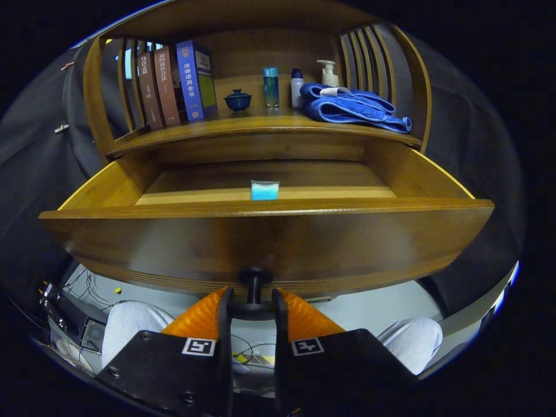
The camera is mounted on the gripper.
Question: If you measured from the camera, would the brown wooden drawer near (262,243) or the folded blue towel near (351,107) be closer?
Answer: the brown wooden drawer

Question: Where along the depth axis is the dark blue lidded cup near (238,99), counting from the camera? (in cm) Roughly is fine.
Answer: approx. 41cm

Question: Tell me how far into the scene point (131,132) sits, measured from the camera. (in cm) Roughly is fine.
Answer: approx. 29cm

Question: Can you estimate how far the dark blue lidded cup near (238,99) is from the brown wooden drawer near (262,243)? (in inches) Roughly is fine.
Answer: approx. 18in

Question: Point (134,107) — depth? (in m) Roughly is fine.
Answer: approx. 0.29m

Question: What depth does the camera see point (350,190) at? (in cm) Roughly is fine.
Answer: approx. 33cm

